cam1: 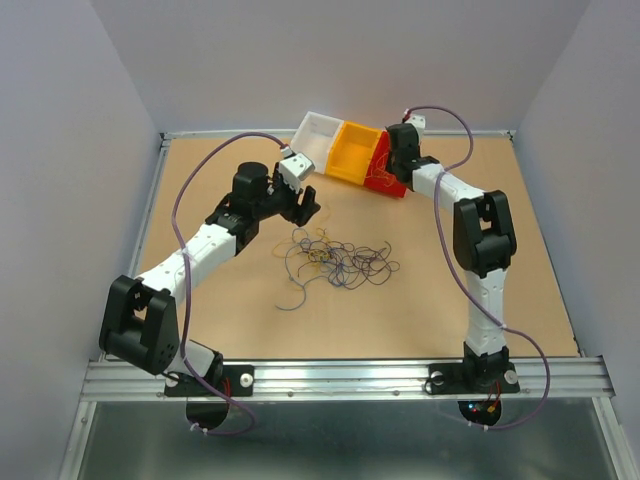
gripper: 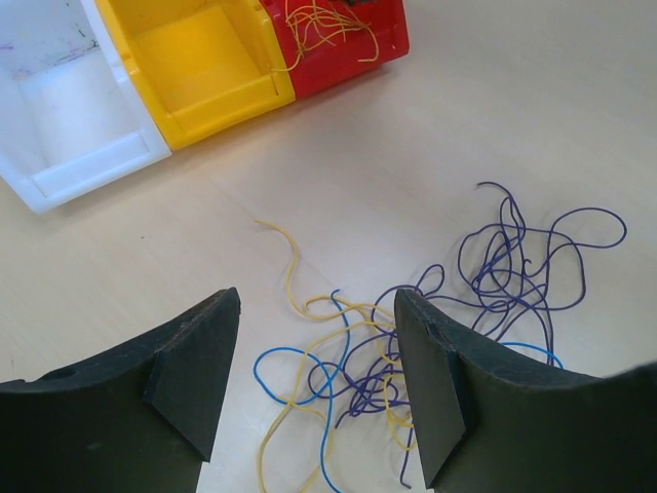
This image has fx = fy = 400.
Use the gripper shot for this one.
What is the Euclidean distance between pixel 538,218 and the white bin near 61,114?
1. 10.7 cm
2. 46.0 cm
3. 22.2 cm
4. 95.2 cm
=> 2
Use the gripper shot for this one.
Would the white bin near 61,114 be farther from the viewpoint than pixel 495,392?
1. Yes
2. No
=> 1
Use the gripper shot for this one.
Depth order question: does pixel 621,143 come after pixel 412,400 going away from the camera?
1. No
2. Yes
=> 2
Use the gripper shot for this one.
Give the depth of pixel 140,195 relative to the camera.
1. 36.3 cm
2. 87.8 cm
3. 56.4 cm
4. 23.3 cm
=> 1
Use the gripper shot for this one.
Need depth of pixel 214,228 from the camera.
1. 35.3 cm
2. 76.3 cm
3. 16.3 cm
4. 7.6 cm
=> 1
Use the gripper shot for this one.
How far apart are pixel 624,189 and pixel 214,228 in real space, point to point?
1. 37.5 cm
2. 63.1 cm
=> 1
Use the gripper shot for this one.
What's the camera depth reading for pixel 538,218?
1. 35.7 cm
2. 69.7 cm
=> 1
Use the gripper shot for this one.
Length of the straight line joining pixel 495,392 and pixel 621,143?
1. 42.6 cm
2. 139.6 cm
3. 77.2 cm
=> 1
